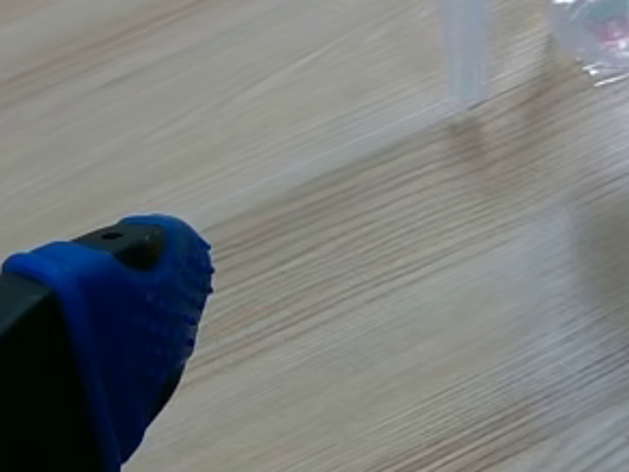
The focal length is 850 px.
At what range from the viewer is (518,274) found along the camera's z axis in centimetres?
33.0

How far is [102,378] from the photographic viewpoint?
0.10 m

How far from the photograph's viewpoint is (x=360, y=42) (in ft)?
1.47

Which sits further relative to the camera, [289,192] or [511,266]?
[289,192]

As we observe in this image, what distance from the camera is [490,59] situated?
0.41 m

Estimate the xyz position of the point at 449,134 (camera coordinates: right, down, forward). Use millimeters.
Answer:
(62, -47, 387)

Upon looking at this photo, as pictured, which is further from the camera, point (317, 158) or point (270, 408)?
point (317, 158)

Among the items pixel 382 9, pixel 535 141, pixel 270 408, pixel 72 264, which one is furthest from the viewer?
pixel 382 9

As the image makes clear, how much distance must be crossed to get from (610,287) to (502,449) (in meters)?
0.08

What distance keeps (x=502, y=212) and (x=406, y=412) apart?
96 mm

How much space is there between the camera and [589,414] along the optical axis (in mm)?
288

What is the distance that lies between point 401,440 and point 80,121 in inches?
10.64

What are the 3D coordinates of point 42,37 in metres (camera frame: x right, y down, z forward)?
(-0.165, -0.122, 0.543)

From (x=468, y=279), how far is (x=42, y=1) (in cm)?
37.3

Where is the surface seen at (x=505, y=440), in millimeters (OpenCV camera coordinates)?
(67, 72, 292)

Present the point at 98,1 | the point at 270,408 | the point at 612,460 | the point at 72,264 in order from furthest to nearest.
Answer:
the point at 98,1
the point at 270,408
the point at 612,460
the point at 72,264

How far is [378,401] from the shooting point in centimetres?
31.9

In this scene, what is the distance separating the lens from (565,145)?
362 mm

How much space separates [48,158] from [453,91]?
0.716 feet

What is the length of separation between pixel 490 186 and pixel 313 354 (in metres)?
0.10

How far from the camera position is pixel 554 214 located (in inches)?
13.45

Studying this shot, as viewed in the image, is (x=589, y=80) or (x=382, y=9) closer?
(x=589, y=80)

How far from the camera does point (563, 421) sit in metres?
0.29
